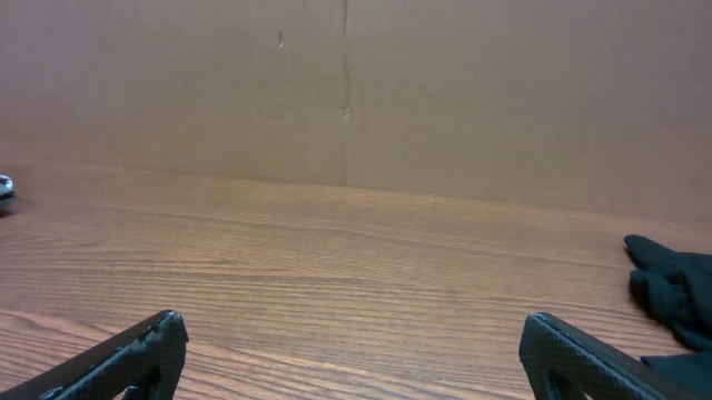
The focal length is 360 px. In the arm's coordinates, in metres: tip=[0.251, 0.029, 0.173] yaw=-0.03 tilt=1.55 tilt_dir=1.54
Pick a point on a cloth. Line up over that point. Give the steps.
Cloth: at (671, 278)
Spot straight below the gripper: below the picture
Offset right in the picture ≈ 0.320 m
Offset up in the picture ≈ 0.216 m
Picture right, in the arm's axes = (cos(yaw), sin(yaw)) = (cos(-0.03), sin(-0.03)) = (1.000, -0.030)
Picture up, in the arm's axes = (-sin(yaw), cos(yaw)) = (0.030, 1.000)
Move = offset right · picture right + offset up · picture up = 0.320 · (1.000, -0.030) + 0.216 · (0.030, 1.000) = (0.326, 0.206) m
Target = tip + move = (0.251, 0.029) + (0.326, 0.206) = (0.577, 0.235) m
Length of the move = √(0.326² + 0.206²) = 0.386 m
Lined up already (within 0.02 m)? 0.386 ≥ 0.02, so no
